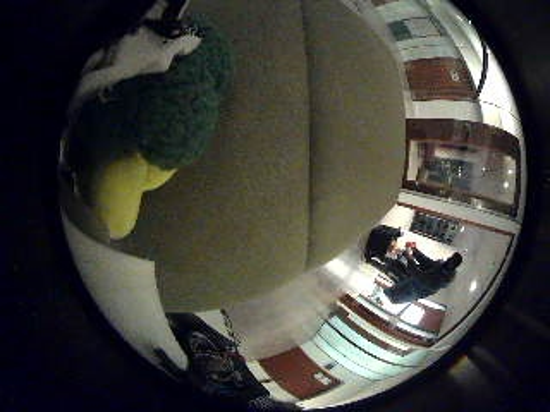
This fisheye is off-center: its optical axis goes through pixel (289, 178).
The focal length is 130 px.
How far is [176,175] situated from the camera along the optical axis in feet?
0.288

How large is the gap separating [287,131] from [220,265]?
17.8 cm

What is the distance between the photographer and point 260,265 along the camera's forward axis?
0.492ft

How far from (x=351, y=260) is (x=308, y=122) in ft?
5.829

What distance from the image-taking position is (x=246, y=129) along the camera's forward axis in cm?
11.6

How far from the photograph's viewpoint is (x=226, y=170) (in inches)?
4.43

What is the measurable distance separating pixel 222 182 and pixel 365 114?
0.275 meters

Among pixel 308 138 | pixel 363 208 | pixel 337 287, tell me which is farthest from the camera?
pixel 337 287

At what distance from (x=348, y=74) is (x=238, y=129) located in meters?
0.219

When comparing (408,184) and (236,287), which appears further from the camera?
(408,184)

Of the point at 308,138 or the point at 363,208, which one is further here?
the point at 363,208

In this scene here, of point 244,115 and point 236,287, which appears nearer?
point 244,115

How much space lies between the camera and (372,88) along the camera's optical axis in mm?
232

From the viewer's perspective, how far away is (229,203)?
11.9 cm

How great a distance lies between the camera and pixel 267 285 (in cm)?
16.3

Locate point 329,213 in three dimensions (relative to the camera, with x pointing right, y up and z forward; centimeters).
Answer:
(6.3, -6.4, 20.5)

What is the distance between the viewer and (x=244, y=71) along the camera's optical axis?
10.1cm

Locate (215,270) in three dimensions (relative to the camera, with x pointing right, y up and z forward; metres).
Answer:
(-0.092, -0.115, 0.117)

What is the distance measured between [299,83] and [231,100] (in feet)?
0.285

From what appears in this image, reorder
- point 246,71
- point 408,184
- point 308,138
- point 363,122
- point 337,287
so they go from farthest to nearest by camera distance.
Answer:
1. point 337,287
2. point 408,184
3. point 363,122
4. point 308,138
5. point 246,71

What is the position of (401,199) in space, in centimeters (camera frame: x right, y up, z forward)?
(124.6, -27.5, 114.8)

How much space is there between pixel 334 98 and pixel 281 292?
4.043ft

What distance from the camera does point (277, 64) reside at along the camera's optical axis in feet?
0.383
